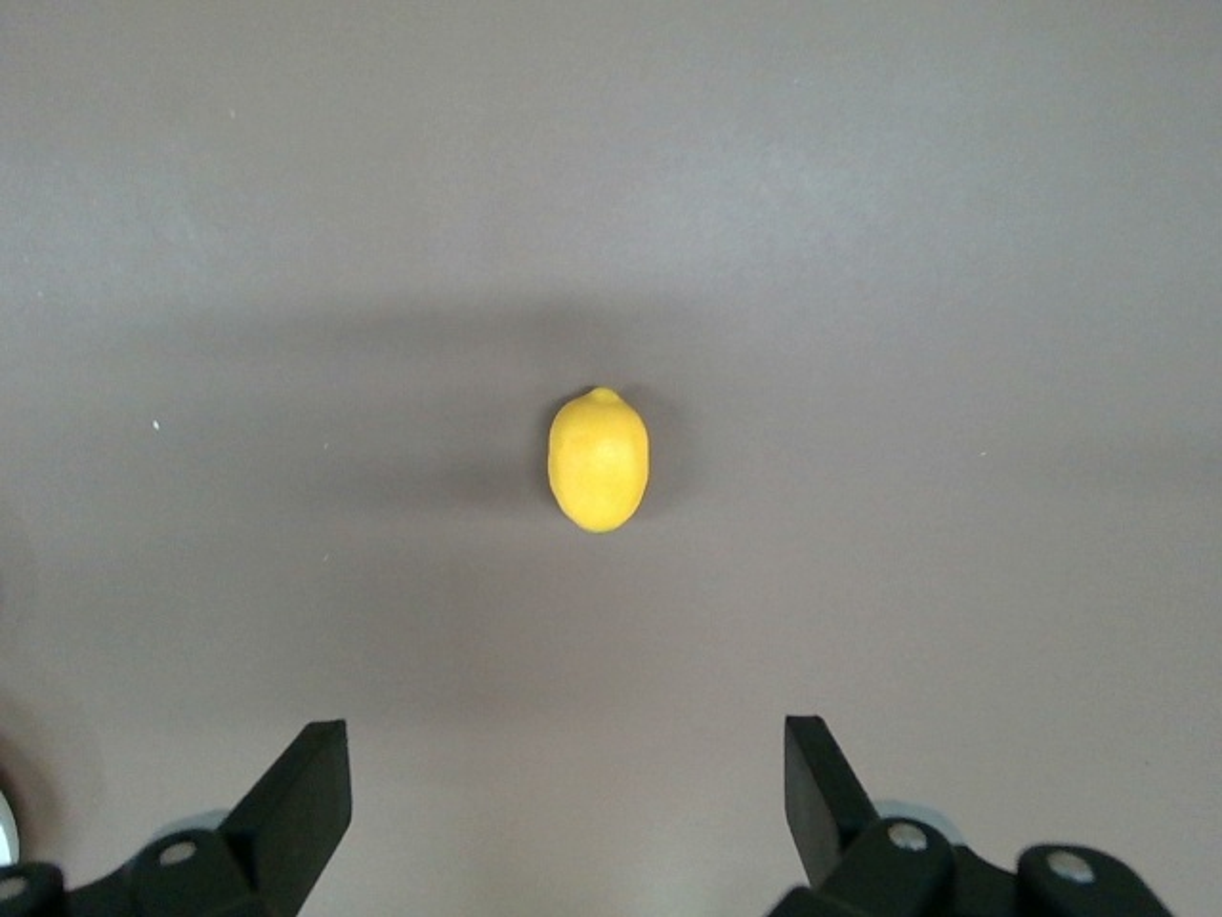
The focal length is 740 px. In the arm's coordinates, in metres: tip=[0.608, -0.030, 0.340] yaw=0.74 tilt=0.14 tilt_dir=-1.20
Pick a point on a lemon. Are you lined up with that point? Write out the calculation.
Lemon: at (600, 438)
Where the gripper would land: (617, 445)
Error right in the picture ≈ -0.009 m
Error up in the picture ≈ 0.005 m
Picture right, in the arm's axes = (cos(yaw), sin(yaw)) = (cos(0.74), sin(0.74)) = (0.738, 0.674)
Picture up, in the arm's axes = (-sin(yaw), cos(yaw)) = (-0.674, 0.738)
Move = error right * picture right + error up * picture up = -0.009 * (0.738, 0.674) + 0.005 * (-0.674, 0.738) = (-0.010, -0.002) m
New position = tip + move = (0.608, -0.030) + (-0.010, -0.002) = (0.598, -0.032) m
Distance to move = sqrt((-0.010)^2 + (-0.002)^2) = 0.010 m
Lined up (within 0.02 m)? 0.010 < 0.02, so yes
